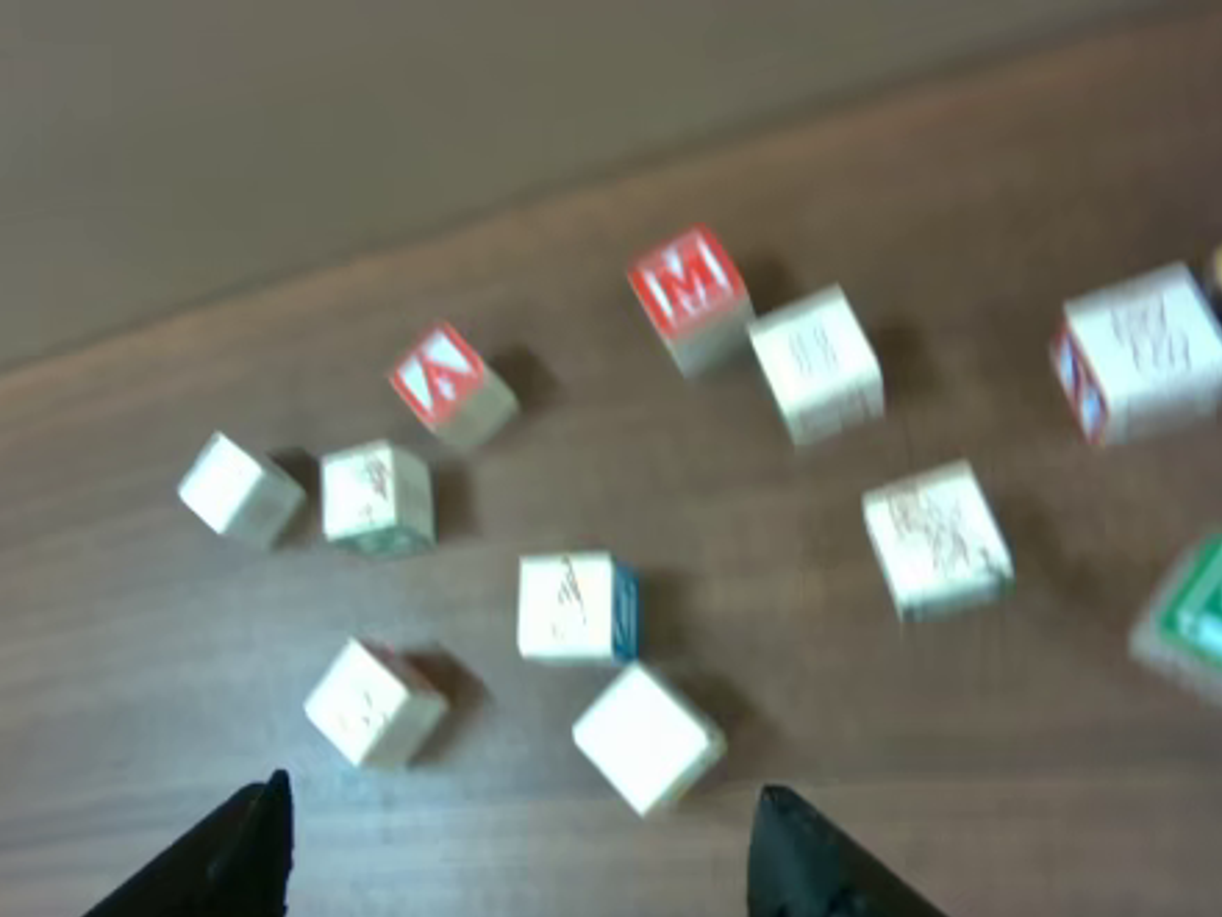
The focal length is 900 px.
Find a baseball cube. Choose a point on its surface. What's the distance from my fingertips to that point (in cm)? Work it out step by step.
Where the fingertips would meet: pixel (517, 828), depth ≈ 9.5 cm
Baseball cube: pixel (1142, 348), depth ≈ 23.8 cm
Ahead = object depth - fingertip depth = 23.8 - 9.5 = 14.3 cm
Right of the fingertips ≈ 16.6 cm
Down from the fingertips ≈ -7.4 cm
Straight-line distance = √(ahead² + right² + down²) = √(14.3² + 16.6² + (-7.4)²) = 23.1 cm
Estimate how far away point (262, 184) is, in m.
0.35
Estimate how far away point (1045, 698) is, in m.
0.25
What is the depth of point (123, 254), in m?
0.39
